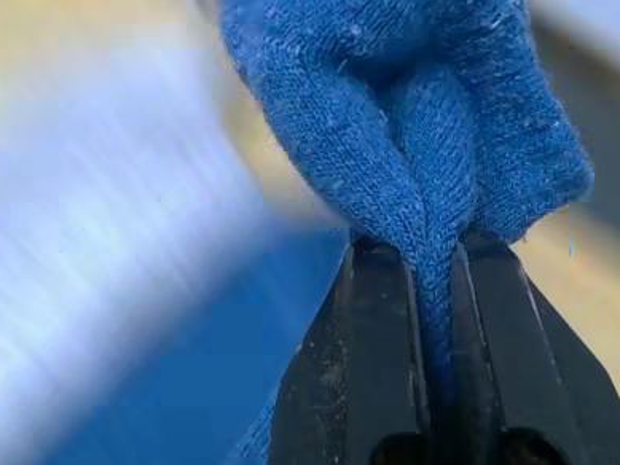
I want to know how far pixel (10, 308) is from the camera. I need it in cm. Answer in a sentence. In camera coordinates, pixel (10, 308) has a depth of 21.8 centimetres.
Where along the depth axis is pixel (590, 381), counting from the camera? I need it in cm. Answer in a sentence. Pixel (590, 381) lies at roughly 6.5 centimetres from the camera.
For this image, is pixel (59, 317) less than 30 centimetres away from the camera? yes
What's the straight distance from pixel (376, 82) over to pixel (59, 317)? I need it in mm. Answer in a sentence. The 3D distance between pixel (376, 82) and pixel (59, 317) comes to 161 millimetres.
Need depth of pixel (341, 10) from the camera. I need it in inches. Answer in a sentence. Looking through the camera, pixel (341, 10) is about 3.4 inches away.
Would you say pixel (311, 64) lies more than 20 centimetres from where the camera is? no
